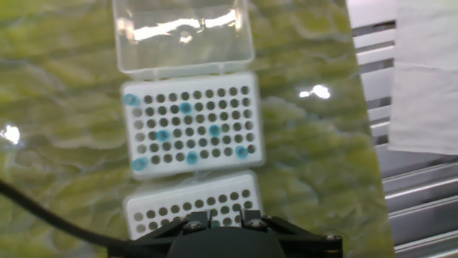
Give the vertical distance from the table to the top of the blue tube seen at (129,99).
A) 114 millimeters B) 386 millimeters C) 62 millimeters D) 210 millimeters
C) 62 millimeters
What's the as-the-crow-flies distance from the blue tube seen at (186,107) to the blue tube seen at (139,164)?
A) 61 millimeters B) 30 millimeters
A) 61 millimeters
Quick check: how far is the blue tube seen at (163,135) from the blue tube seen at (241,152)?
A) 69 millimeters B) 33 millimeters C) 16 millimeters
A) 69 millimeters
